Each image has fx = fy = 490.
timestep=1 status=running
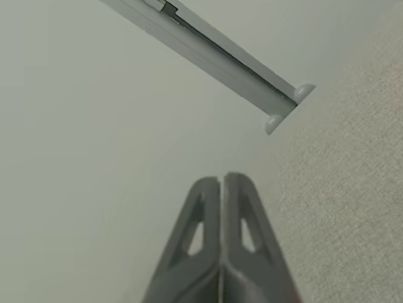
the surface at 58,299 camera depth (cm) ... 106.2
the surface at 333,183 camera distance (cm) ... 32.1
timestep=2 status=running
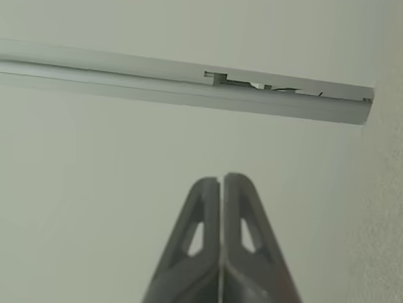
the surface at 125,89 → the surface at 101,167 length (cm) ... 14.6
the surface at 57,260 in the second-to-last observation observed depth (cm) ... 100.2
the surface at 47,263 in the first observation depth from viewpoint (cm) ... 100.9
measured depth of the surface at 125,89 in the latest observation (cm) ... 74.5
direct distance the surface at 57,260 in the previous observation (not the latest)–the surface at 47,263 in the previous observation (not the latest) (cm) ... 2.6
